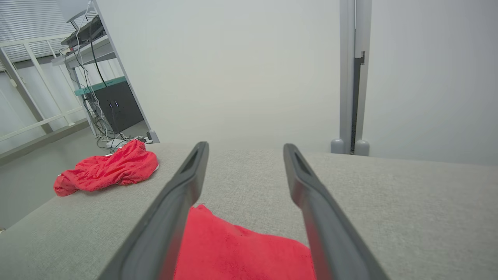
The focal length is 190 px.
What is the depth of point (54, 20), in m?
2.124
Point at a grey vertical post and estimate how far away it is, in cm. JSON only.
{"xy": [35, 113], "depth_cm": 215.4}
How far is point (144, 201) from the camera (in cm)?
32.0
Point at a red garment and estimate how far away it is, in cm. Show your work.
Location: (123, 168)
Opposite edges: (56, 193), (154, 153)
Apparent size = √((154 - 56)² + (193 - 153)²) = 106 px
Real size ≈ 22.7 cm
Distance = focal length · real size / apparent size = 190 · 22.7 / 106 = 40.7 cm
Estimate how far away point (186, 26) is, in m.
0.662
